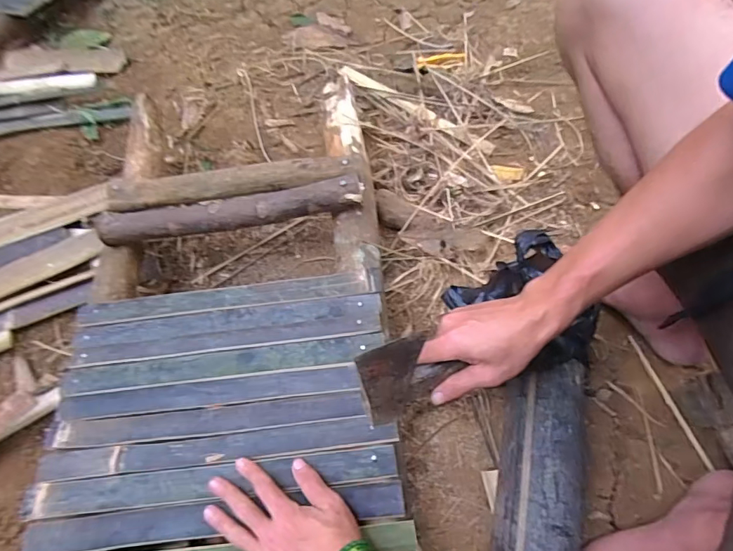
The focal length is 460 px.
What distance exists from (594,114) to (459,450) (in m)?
0.433

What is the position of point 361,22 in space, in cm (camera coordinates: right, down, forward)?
(-1.1, -63.4, 115.7)

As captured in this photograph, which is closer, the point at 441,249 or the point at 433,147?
the point at 441,249

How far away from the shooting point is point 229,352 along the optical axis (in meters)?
0.577

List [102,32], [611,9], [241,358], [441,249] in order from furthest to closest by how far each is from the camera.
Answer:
[102,32] → [441,249] → [241,358] → [611,9]

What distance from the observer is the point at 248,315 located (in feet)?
1.971

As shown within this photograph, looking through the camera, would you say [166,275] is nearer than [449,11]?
Yes

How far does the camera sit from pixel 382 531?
18.58 inches

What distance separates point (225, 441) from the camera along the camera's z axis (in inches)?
20.63

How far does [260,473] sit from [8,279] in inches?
23.69

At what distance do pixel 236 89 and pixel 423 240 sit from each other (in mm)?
583

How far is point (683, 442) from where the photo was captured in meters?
0.579

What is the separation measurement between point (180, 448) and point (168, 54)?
968 millimetres

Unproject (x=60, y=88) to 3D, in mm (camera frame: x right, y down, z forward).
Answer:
(-700, -426, 1055)

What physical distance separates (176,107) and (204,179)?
405mm

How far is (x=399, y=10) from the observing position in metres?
1.172

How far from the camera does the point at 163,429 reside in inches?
21.15

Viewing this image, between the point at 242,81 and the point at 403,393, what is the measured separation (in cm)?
85.0

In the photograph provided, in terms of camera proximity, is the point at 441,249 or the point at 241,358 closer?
the point at 241,358

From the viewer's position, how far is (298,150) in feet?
3.056

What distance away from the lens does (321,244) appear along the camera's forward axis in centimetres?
79.2

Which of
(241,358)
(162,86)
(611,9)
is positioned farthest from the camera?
(162,86)

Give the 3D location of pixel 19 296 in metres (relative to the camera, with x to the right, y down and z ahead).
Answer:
(-0.570, 0.035, 0.758)
